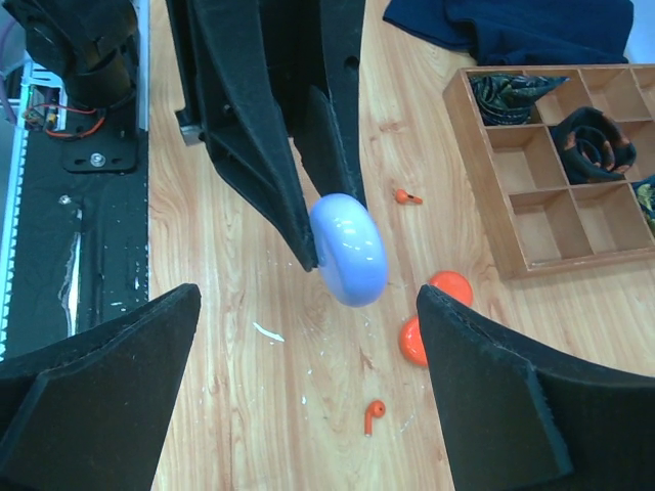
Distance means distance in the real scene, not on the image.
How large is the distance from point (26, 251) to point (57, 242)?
27 mm

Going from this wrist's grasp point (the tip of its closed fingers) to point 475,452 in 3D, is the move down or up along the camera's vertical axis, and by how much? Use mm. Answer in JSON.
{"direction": "down", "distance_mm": 31}

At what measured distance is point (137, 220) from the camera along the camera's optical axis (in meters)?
0.400

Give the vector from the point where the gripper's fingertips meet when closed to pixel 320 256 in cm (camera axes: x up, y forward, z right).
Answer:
(1.4, 2.4, 0.5)

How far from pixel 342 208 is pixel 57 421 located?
0.113m

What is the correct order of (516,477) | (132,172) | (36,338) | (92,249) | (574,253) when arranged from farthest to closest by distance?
(574,253) → (132,172) → (92,249) → (36,338) → (516,477)

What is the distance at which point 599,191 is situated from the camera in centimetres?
47.7

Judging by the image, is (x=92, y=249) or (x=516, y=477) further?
(x=92, y=249)

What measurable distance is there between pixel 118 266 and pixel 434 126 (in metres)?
0.401

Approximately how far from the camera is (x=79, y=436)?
0.077 m

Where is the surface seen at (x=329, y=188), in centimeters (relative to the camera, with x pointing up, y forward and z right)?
(2.6, 19.3, 0.2)

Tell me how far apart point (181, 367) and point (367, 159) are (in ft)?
1.254

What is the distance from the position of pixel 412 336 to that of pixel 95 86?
0.396 m

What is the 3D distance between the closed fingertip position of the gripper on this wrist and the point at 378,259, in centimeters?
3.0

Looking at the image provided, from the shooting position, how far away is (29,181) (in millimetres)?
392

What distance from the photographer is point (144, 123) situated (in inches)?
17.14

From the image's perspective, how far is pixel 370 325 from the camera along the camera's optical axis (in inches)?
16.05

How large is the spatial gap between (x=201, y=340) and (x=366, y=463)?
192 millimetres

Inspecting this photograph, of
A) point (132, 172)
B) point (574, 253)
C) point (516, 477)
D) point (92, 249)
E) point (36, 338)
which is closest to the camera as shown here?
point (516, 477)

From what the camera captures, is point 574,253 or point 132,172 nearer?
point 132,172

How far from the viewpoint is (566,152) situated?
0.456 m

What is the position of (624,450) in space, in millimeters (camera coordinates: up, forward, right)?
(-28, 53, 40)

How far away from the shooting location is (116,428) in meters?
0.091

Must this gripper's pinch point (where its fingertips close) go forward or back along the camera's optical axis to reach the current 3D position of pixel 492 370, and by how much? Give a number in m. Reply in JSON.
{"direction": "back", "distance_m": 0.064}

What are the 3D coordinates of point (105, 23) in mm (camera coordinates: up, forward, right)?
(183, 328, -182)

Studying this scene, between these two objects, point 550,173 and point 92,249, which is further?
point 550,173

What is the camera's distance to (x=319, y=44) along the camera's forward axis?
15.5 cm
